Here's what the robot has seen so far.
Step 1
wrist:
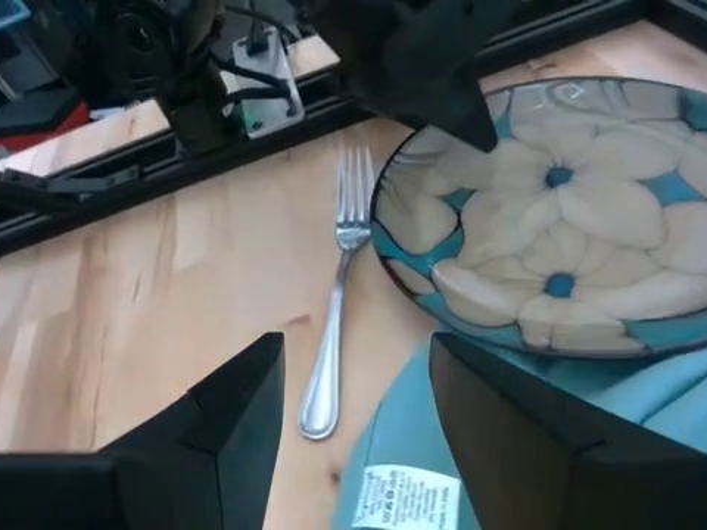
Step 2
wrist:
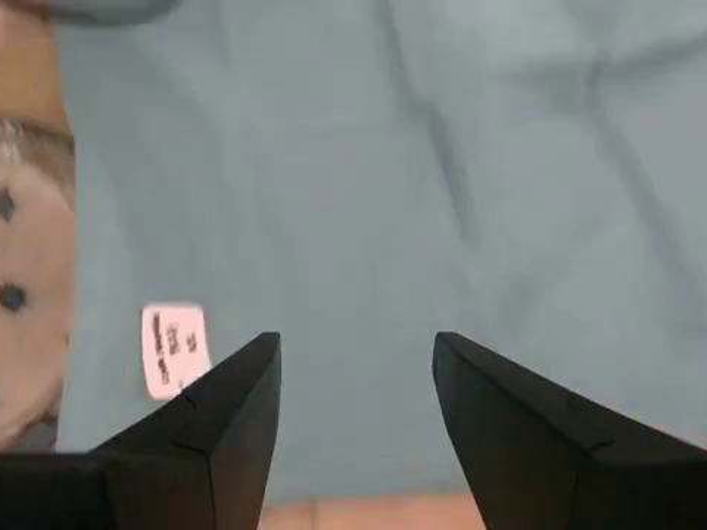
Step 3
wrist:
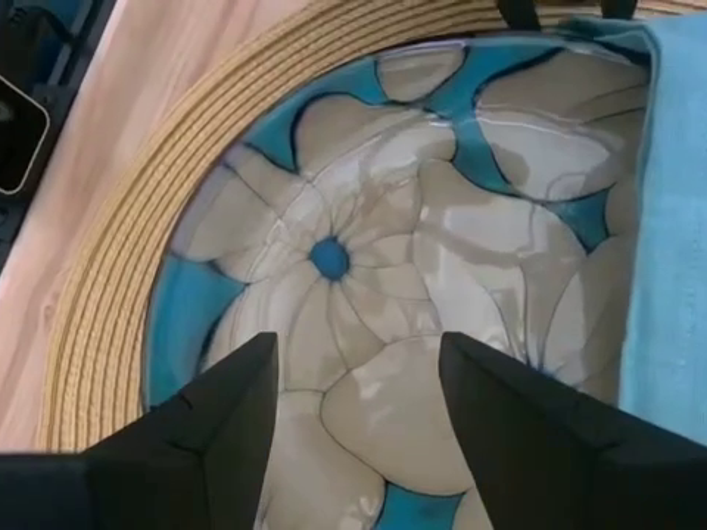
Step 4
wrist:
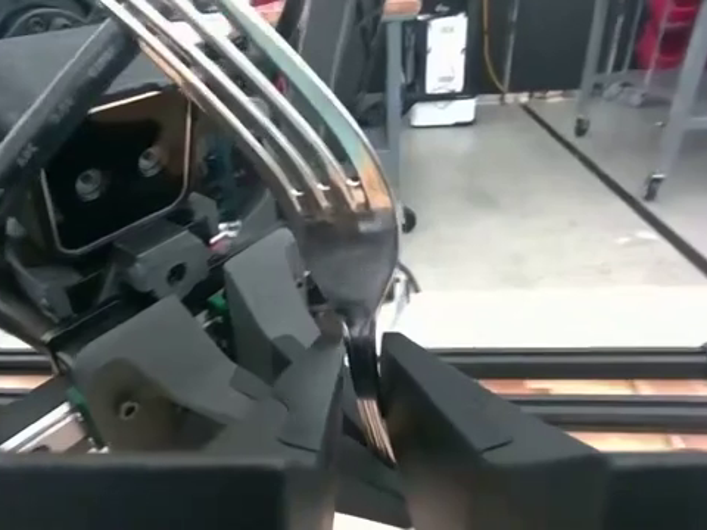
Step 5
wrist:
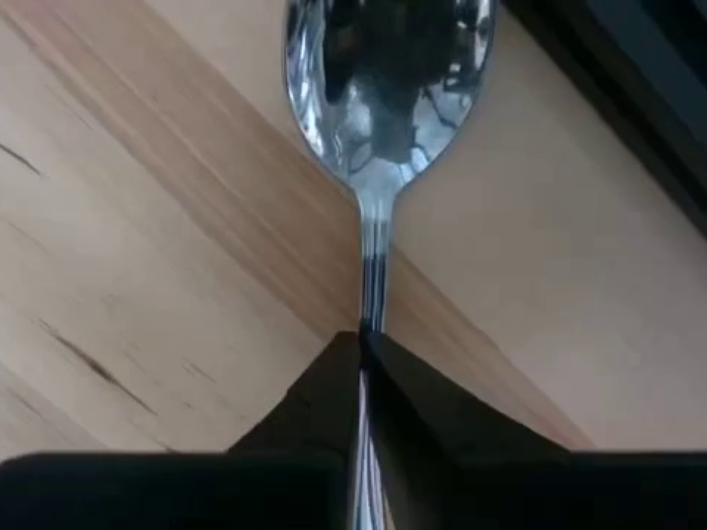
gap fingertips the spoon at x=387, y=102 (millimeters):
54
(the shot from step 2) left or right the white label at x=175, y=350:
left
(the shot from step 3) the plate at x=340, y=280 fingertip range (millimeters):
58
